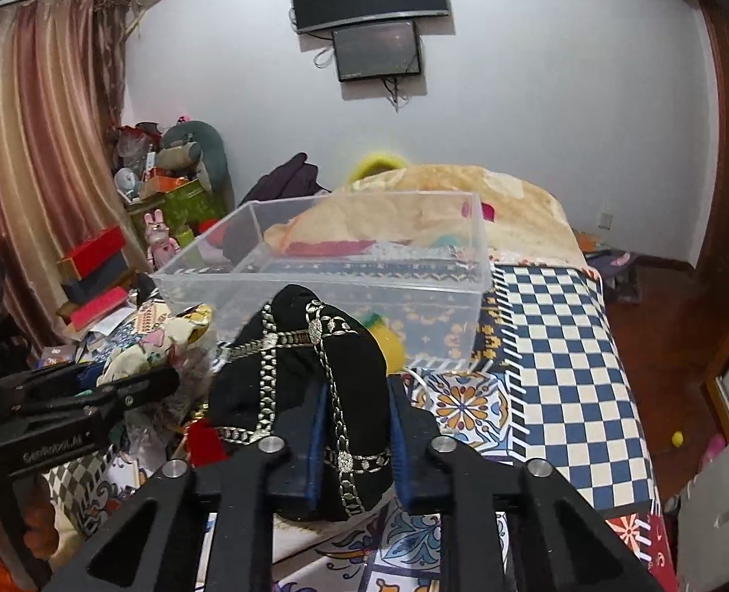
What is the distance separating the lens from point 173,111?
1.481m

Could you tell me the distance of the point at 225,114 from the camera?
1.478 meters

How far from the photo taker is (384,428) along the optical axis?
9.8 centimetres

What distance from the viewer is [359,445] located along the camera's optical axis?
0.094m

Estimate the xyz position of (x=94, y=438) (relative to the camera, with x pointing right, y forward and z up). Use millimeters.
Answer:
(-118, 90, -62)

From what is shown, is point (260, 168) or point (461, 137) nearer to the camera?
point (461, 137)

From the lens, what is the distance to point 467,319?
171 mm

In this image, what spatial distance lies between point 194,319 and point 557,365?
0.247 metres

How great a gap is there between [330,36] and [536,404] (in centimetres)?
169.1

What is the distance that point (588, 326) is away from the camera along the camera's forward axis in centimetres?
21.3

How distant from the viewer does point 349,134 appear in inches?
57.66

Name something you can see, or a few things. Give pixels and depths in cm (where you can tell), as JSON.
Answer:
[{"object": "clear bin", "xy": [340, 275]}, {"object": "yellow ball", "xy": [388, 342]}, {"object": "black cap", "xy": [305, 372]}, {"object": "patterned cloth", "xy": [556, 337], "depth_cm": 21.3}]

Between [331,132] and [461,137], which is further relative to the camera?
[331,132]

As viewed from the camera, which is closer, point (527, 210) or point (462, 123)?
point (527, 210)

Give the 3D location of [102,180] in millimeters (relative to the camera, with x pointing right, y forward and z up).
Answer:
(-1483, 1254, 688)

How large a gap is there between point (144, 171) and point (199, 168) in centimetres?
37.0

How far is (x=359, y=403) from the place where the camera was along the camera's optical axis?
0.325 ft

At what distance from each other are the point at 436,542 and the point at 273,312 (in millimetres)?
138
